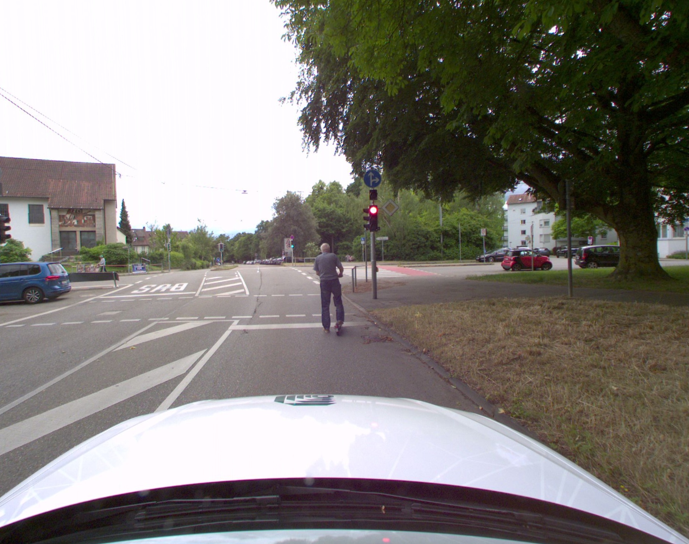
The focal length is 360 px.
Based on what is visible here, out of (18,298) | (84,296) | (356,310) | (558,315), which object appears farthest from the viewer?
(84,296)

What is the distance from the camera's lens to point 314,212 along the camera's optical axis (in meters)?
62.1

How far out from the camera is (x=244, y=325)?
8046 mm

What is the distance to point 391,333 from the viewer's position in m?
7.21

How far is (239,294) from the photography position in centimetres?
1428

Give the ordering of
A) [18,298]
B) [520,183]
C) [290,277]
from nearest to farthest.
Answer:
[18,298], [520,183], [290,277]

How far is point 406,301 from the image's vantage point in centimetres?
1131

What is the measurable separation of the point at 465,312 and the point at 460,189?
1334 cm

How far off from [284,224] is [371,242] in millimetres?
17233

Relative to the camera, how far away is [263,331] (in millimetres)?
7393

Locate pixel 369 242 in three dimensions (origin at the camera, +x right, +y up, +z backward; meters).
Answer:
(2.79, 3.64, -44.92)

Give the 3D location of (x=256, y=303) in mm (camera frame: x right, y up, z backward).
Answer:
(-2966, -1013, -11809)

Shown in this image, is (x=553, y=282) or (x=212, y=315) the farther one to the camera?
(x=553, y=282)

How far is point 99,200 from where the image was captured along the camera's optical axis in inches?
1578

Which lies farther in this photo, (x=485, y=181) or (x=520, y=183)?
(x=520, y=183)

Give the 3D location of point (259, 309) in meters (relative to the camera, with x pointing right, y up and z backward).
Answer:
(-2.49, -1.08, -10.36)

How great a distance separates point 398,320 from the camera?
7.35m

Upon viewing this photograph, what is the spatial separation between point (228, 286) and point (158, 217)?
6680 cm

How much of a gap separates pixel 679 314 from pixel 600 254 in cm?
2250

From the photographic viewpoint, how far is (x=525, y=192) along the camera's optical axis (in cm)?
1439

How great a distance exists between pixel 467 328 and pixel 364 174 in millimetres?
7311

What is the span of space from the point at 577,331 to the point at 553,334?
32cm

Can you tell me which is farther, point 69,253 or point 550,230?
point 550,230
